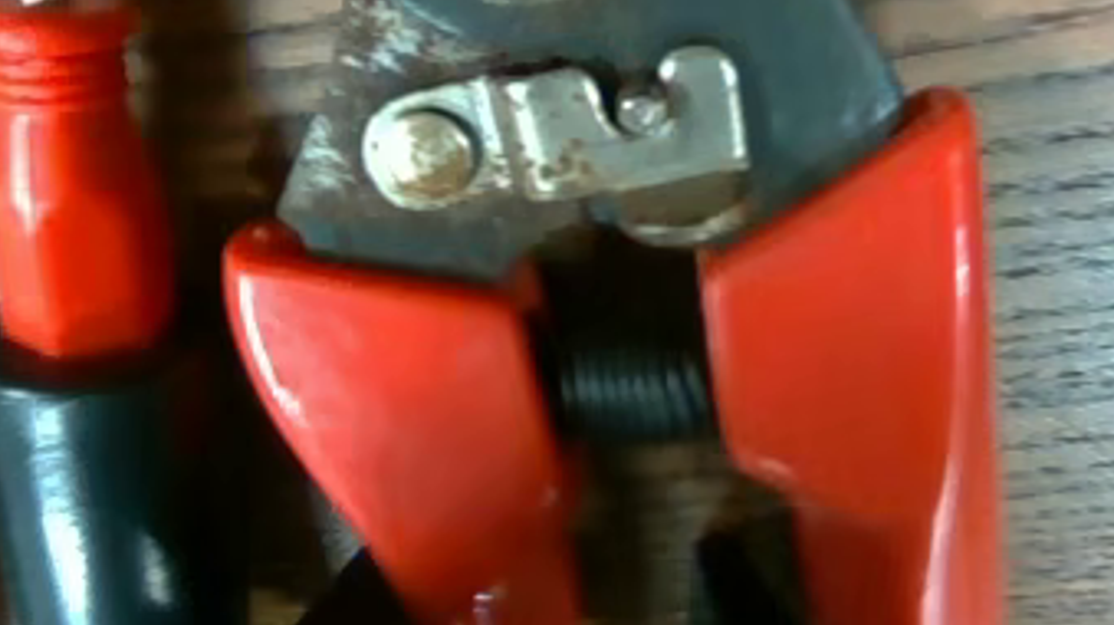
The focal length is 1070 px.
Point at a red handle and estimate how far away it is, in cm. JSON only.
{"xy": [77, 215], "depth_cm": 7.0}
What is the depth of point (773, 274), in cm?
6.6
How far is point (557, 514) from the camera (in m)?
0.077
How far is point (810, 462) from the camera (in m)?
0.070
